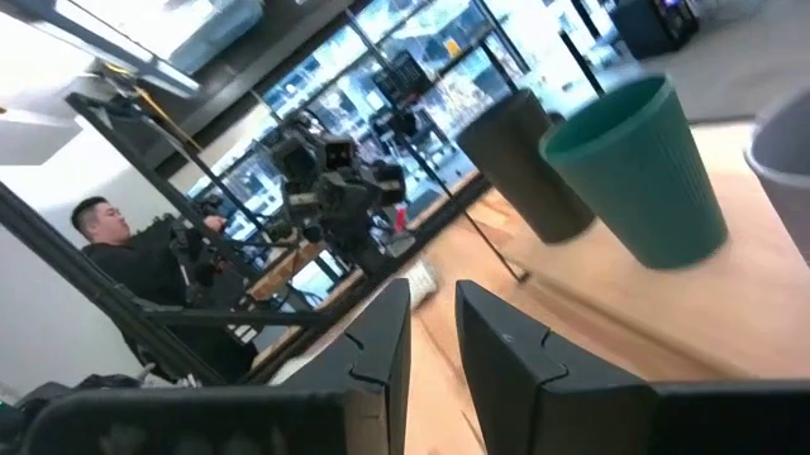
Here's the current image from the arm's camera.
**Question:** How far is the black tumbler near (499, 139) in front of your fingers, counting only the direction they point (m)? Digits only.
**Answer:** 0.242

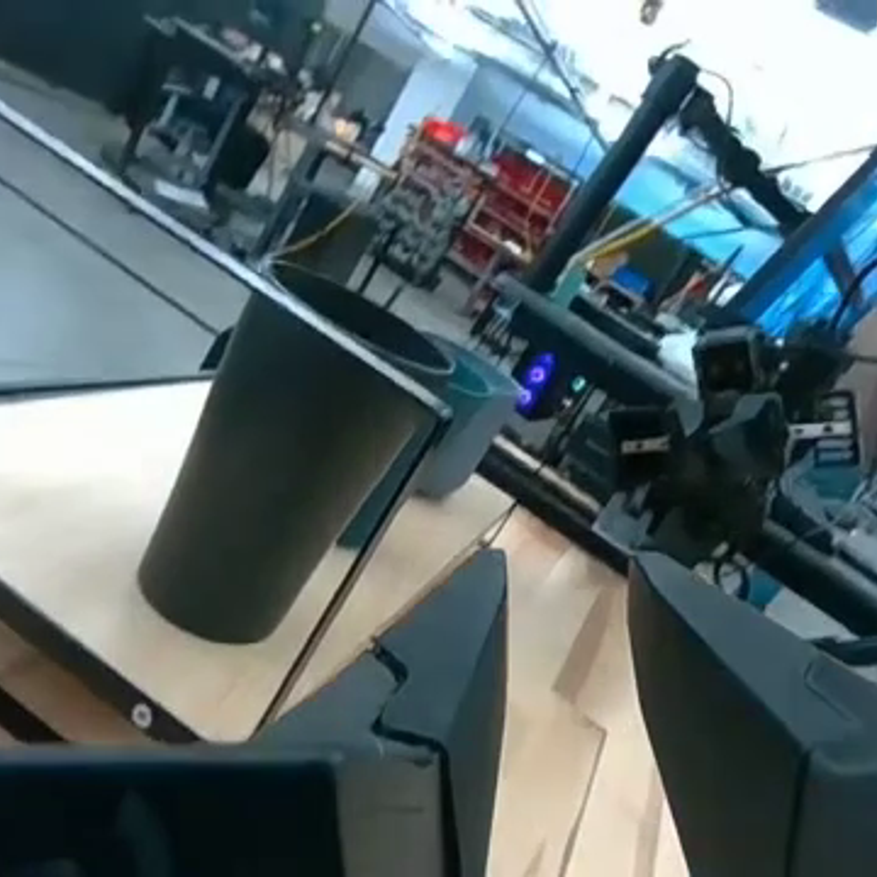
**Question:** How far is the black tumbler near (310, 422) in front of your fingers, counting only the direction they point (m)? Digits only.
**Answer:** 0.159

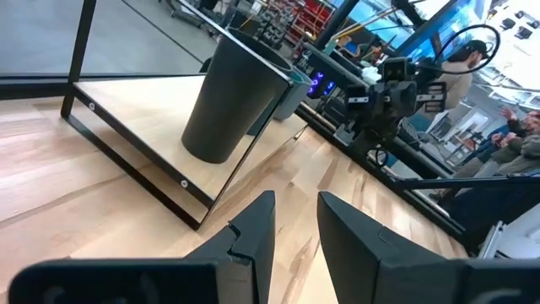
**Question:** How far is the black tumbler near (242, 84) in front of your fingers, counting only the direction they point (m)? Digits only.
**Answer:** 0.170

